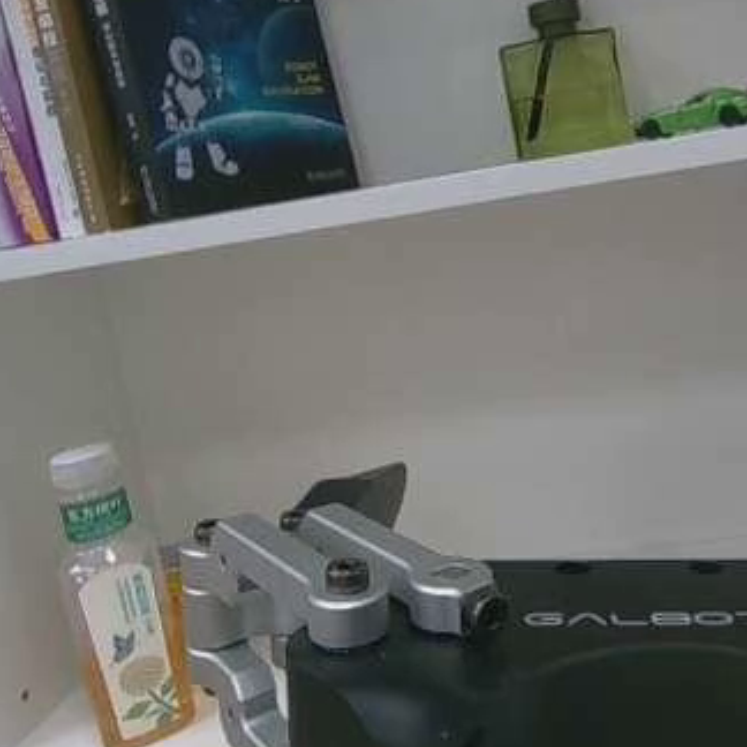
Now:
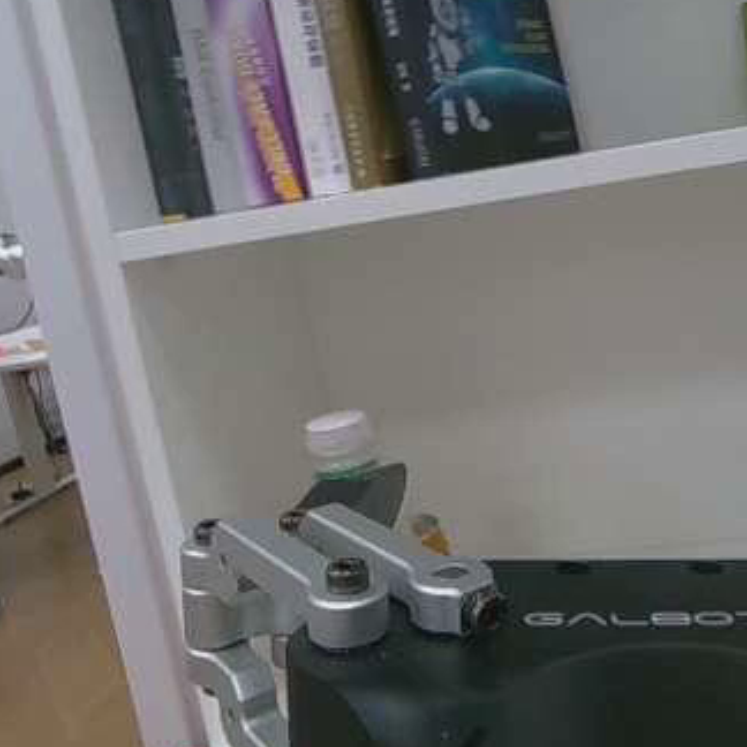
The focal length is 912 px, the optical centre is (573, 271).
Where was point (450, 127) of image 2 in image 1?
[185, 173]
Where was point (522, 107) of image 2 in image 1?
[284, 148]
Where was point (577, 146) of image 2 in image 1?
[356, 183]
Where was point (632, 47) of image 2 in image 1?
[409, 87]
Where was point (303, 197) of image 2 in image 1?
[52, 238]
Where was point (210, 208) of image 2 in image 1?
out of view
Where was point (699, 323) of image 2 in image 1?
[483, 354]
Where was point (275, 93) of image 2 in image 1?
[21, 139]
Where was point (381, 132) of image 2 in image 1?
[115, 178]
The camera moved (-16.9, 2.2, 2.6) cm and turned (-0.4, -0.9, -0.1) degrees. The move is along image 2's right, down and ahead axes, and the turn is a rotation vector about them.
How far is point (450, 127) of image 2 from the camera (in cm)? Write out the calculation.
Same point in image 1: (185, 173)
Lens distortion: small
With the camera's turn undone = (185, 173) rotated by (0.4, 0.9, 0.1) degrees = (202, 167)
Parallax in x = 202 − 450 = -248 px
Pixels from centre = 202 − 573 = -371 px
Depth = (focal length × move right − pixels from centre × move ahead) ÷ parallax = (912 × (-16.9) − (-371) × 2.6) ÷ (-248) = (-15412.8 − (-964.6)) ÷ (-248) = -14448.2 ÷ (-248) = 58.3 cm
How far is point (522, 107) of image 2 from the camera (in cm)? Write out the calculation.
Same point in image 1: (284, 148)
Lens distortion: small
With the camera's turn undone = (284, 148) rotated by (0.4, 0.9, 0.1) degrees = (300, 142)
Parallax in x = 300 − 522 = -222 px
Pixels from centre = 300 − 573 = -273 px
Depth = (focal length × move right − pixels from centre × move ahead) ÷ parallax = (912 × (-16.9) − (-273) × 2.6) ÷ (-222) = (-15412.8 − (-709.8)) ÷ (-222) = -14703 ÷ (-222) = 66.2 cm
